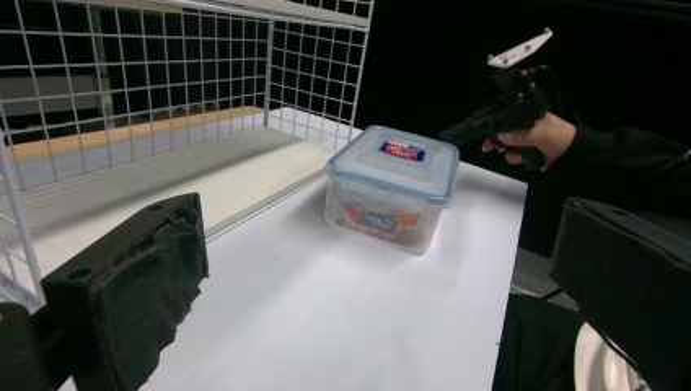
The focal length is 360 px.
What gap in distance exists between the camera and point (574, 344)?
33.4cm

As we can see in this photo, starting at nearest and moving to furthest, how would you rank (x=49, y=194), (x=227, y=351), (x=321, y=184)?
(x=227, y=351), (x=49, y=194), (x=321, y=184)

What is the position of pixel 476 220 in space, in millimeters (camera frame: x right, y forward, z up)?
(161, 435, -31)

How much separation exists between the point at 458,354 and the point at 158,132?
0.46 m

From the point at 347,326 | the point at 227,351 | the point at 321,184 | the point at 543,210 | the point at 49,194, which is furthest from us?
the point at 543,210

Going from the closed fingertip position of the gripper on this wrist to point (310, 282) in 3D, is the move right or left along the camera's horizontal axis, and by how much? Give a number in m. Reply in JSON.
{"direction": "left", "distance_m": 0.038}

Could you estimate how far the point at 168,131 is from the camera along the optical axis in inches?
19.59

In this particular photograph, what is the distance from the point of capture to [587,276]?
80 mm

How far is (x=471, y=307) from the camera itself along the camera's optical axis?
0.29m

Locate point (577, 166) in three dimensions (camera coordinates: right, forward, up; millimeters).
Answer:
(303, 459, 38)

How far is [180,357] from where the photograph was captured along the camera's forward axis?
0.689 feet

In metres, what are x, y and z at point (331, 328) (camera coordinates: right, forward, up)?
(-0.010, 0.250, -0.094)

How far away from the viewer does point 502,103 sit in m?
0.46

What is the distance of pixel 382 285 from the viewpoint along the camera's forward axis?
0.30 m

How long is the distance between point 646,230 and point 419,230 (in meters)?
0.27

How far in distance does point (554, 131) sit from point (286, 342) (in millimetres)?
420

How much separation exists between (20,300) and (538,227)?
149.3 centimetres

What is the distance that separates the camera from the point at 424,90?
3.821 feet

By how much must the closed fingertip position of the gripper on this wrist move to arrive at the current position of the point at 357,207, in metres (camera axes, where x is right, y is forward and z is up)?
(0.002, 0.237, -0.004)

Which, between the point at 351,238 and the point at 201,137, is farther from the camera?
the point at 201,137

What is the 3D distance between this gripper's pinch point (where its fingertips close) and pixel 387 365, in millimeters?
156

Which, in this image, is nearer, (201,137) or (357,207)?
(357,207)

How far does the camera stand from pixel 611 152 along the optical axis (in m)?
0.44

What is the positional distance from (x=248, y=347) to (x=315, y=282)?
80 millimetres

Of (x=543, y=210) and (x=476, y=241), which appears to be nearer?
(x=476, y=241)

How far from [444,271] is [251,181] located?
22.8 centimetres

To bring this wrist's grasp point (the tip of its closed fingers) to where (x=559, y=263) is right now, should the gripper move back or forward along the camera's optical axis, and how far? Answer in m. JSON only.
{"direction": "back", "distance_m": 0.026}
